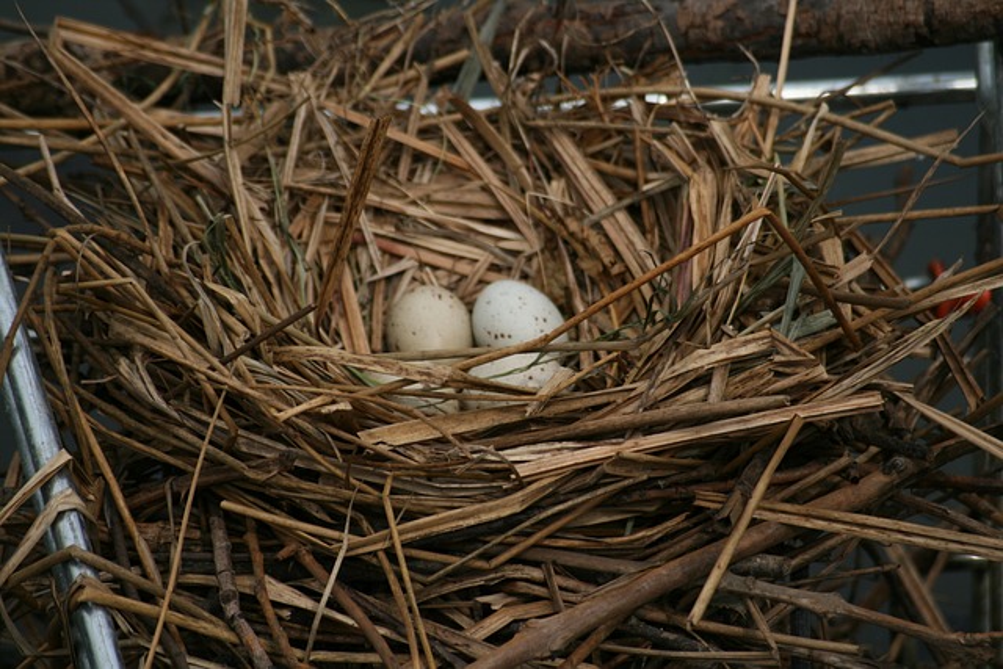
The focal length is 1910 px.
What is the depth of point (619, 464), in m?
0.80
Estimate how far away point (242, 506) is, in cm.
80.4
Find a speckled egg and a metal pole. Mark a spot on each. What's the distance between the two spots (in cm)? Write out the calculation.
Speckled egg: pixel (514, 375), depth ~ 90.2 cm
Metal pole: pixel (983, 254), depth ~ 92.9 cm
Gap in the image plane ~ 23.6 cm
Depth gap = 92.9 - 90.2 = 2.7 cm
Straight-line distance = sqrt(gap in the image plane**2 + depth gap**2) = sqrt(23.6**2 + 2.7**2) = 23.8 cm
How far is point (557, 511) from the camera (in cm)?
79.8
